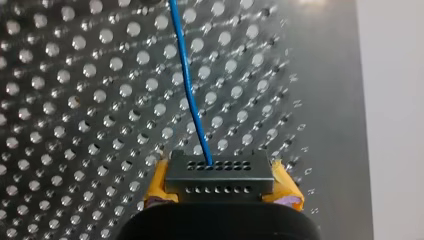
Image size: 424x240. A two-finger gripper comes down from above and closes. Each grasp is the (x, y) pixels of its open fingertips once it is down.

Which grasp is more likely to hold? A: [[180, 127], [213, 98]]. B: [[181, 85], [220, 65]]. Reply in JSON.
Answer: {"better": "A", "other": "misses"}

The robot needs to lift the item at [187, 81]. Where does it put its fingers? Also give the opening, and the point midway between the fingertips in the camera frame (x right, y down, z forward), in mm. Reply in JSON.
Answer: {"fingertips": [[170, 108], [209, 91]], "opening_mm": 28, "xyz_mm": [-15, -19, 197]}

